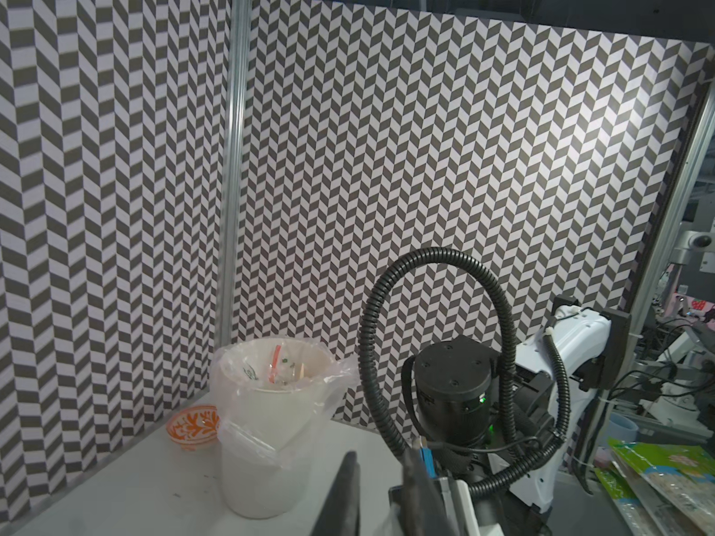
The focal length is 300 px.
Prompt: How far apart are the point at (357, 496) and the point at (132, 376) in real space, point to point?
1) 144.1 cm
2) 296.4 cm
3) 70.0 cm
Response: 3

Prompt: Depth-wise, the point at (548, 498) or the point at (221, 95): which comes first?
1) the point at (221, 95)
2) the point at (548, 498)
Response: 2

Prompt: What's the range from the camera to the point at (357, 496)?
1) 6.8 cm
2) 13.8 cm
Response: 1

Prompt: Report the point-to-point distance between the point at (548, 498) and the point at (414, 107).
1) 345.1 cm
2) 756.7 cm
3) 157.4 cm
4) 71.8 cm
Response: 4

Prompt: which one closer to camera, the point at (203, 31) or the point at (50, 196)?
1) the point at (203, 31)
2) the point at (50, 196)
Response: 2

